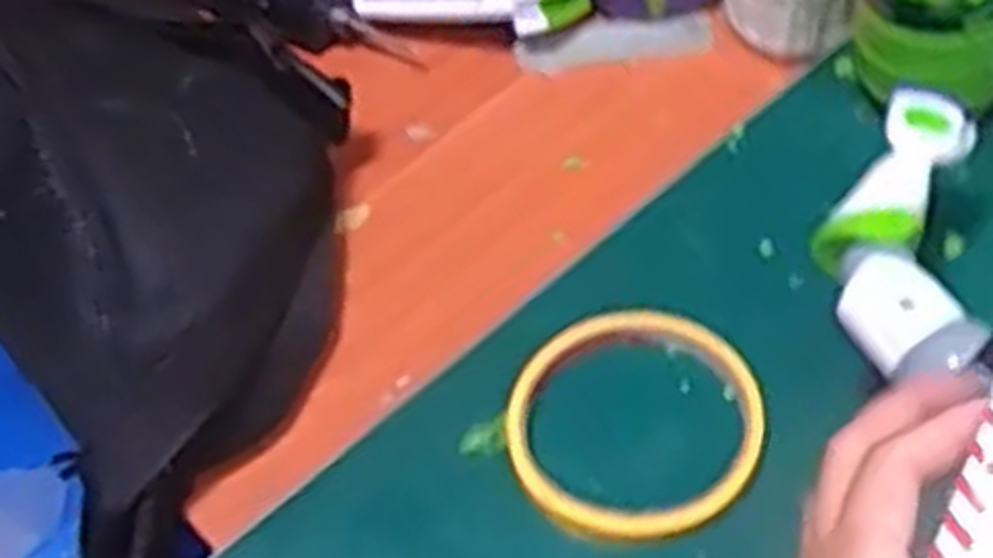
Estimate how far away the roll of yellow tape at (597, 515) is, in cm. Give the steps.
Edge pixels: (502, 426), (767, 426)
Real size: about 9.5 cm
Size in pixels = 767 - 502 = 265 px
Focal length: about 1460 px
Distance from the camera = focal length * real size / size in pixels = 1460 * 9.5 / 265 = 52.3 cm
